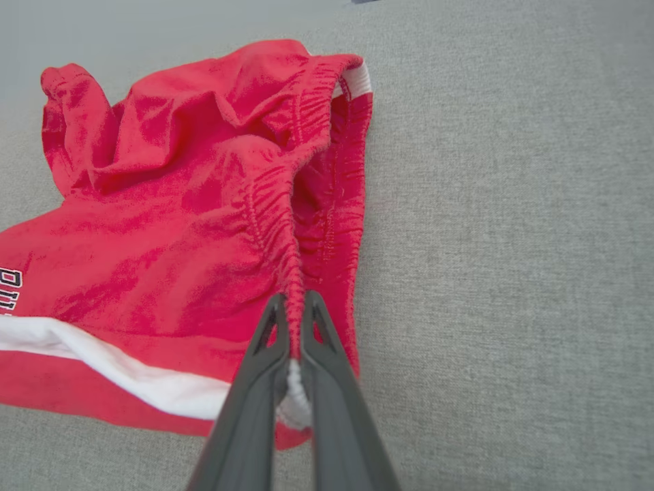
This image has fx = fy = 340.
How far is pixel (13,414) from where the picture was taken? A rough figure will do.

17 centimeters

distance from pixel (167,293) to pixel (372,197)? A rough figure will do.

12 centimeters

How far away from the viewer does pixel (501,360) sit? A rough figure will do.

14 centimeters

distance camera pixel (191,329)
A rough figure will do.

15 centimeters

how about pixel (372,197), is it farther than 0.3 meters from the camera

no

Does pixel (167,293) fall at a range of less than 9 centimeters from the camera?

no

